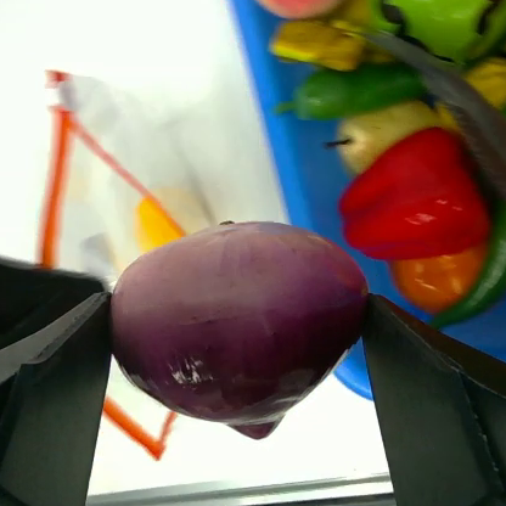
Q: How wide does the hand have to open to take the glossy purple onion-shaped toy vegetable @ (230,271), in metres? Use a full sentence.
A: To grasp the glossy purple onion-shaped toy vegetable @ (230,271), the gripper must open about 0.055 metres.
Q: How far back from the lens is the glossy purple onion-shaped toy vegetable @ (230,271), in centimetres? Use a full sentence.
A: The camera sees the glossy purple onion-shaped toy vegetable @ (230,271) at a depth of 11.5 centimetres.
